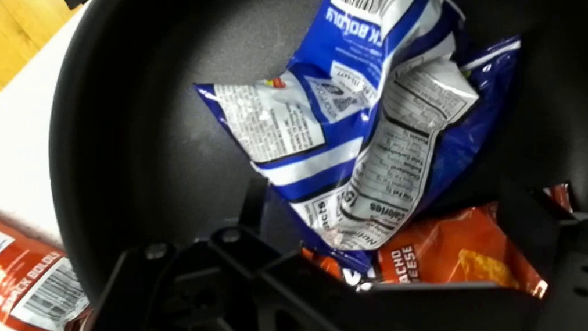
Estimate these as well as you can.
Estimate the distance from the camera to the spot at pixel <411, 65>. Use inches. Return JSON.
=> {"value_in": 6.9}
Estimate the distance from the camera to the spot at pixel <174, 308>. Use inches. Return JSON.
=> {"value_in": 3.9}
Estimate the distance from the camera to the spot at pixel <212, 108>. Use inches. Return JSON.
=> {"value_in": 7.4}
